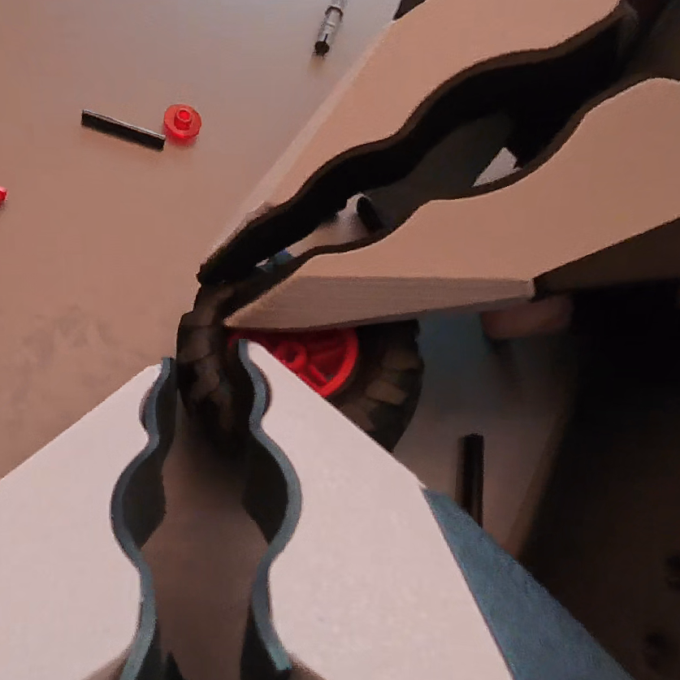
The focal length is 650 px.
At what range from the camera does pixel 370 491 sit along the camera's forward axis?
0.10m

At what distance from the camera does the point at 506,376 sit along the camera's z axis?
20.8 centimetres

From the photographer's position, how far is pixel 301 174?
147mm

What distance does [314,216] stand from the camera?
154 millimetres

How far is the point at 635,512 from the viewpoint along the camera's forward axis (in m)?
0.18

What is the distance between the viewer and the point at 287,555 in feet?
0.27

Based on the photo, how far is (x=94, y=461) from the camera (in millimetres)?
94

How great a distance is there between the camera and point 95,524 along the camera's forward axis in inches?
3.21

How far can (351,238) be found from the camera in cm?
20.8
